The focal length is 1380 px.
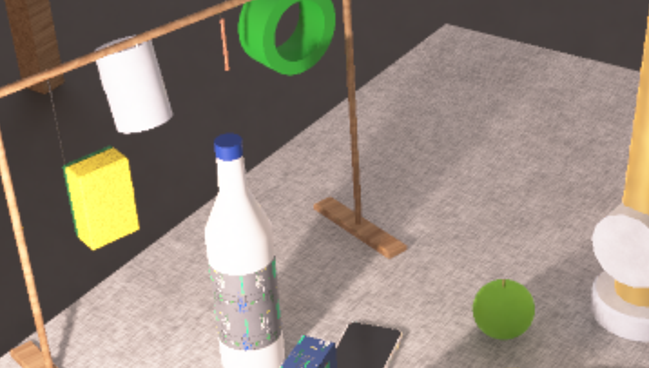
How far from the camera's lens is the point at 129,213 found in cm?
154.3

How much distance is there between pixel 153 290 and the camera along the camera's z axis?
5.795 ft

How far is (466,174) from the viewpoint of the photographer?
6.411 feet

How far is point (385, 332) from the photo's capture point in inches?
65.11

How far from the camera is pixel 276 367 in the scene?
1620 millimetres

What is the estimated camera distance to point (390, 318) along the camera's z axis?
169.0cm

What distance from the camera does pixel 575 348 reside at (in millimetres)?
1620

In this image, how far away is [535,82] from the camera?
2167 millimetres

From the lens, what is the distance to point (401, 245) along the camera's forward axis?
179.8cm
